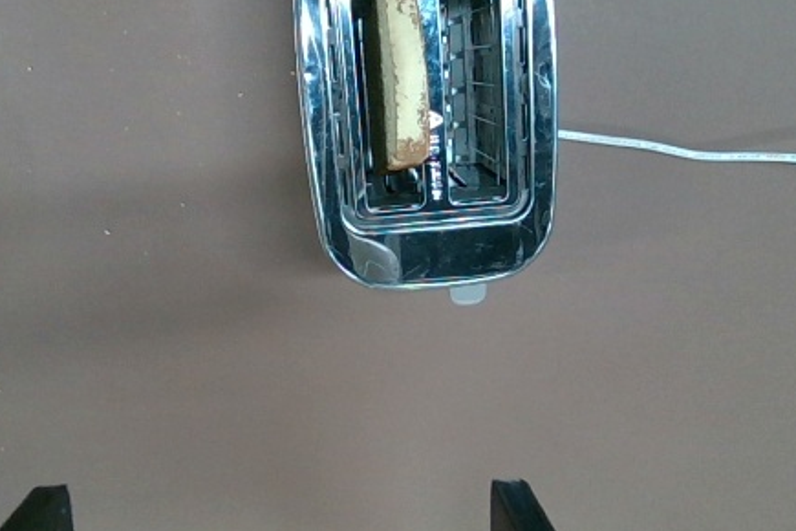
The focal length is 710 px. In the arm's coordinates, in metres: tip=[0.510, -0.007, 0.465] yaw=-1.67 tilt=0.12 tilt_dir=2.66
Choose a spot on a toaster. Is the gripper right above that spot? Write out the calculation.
Toaster: pixel (377, 246)
Going straight down, the gripper lands at: (328, 227)
Gap right in the image ≈ 0.031 m
Gap up in the image ≈ -0.010 m
Image right, in the arm's axes = (cos(yaw), sin(yaw)) = (cos(-1.67), sin(-1.67)) = (-0.099, -0.995)
Image up, in the arm's axes = (-sin(yaw), cos(yaw)) = (0.995, -0.099)
Move = gap right · image right + gap up · image up = 0.031 · (-0.099, -0.995) + (-0.010) · (0.995, -0.099) = (-0.013, -0.030) m
Target = tip + move = (0.510, -0.007) + (-0.013, -0.030) = (0.497, -0.037) m
Distance to move = √((-0.013)² + (-0.030)²) = 0.033 m
Lined up (within 0.02 m)? 0.033 ≥ 0.02, so no
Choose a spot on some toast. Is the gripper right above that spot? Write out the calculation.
Toast: pixel (399, 75)
Going straight down, the gripper lands at: (328, 227)
Gap right in the image ≈ 0.041 m
Gap up in the image ≈ 0.094 m
Image right, in the arm's axes = (cos(yaw), sin(yaw)) = (cos(-1.67), sin(-1.67)) = (-0.099, -0.995)
Image up, in the arm's axes = (-sin(yaw), cos(yaw)) = (0.995, -0.099)
Move = gap right · image right + gap up · image up = 0.041 · (-0.099, -0.995) + 0.094 · (0.995, -0.099) = (0.089, -0.050) m
Target = tip + move = (0.510, -0.007) + (0.089, -0.050) = (0.599, -0.057) m
Distance to move = √(0.089² + (-0.050)²) = 0.102 m
Lined up (within 0.02 m)? 0.102 ≥ 0.02, so no
